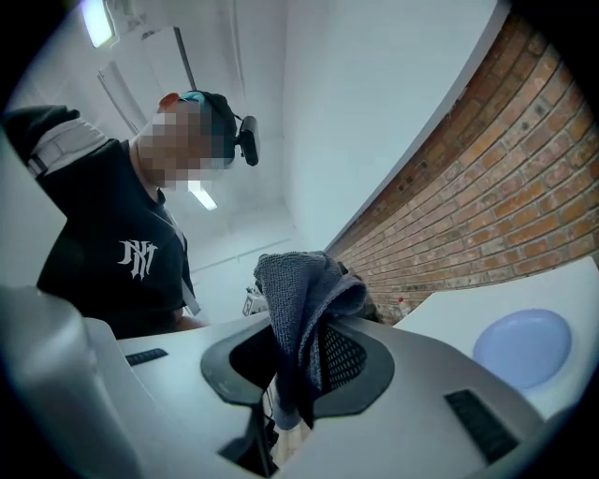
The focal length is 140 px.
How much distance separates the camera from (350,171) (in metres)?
0.833

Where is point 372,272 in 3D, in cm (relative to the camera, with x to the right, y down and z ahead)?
(67.1, 30.1, 117.9)

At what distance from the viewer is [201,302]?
248.1cm

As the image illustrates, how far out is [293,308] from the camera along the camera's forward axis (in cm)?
8.3

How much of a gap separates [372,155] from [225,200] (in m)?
2.738

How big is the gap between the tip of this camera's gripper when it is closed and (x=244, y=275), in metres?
2.908

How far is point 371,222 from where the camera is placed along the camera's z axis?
3.360ft

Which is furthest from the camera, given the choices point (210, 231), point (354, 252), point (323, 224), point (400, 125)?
point (210, 231)

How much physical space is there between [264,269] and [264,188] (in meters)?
2.896

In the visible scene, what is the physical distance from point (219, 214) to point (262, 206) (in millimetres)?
1005

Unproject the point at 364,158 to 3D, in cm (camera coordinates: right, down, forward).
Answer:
(36.1, -44.6, 67.6)

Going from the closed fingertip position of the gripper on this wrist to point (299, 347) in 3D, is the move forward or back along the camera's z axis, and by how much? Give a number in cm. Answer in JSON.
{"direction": "back", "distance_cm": 2.5}

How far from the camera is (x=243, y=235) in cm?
294.9

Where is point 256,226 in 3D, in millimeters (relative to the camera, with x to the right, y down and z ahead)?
(-921, -279, 3028)

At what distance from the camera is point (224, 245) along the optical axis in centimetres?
284.1

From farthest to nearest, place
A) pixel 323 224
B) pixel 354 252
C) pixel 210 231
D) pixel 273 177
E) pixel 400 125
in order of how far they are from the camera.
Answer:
pixel 210 231 > pixel 273 177 > pixel 323 224 > pixel 354 252 > pixel 400 125

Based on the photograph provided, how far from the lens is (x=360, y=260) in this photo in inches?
52.39

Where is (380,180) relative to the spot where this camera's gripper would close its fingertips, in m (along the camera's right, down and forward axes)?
(0.426, -0.359, 0.532)

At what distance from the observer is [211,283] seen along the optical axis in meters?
2.605

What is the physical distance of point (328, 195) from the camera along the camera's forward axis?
4.081ft

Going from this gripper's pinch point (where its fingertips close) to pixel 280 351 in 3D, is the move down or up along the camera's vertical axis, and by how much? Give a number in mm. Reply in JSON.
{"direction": "down", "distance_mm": 21}

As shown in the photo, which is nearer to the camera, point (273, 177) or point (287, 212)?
point (273, 177)

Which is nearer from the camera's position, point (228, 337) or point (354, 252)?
point (228, 337)

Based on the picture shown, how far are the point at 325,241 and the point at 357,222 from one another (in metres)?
0.571

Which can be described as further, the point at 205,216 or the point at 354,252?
the point at 205,216

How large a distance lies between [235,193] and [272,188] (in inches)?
29.73

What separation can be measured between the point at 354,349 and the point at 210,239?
11.199 feet
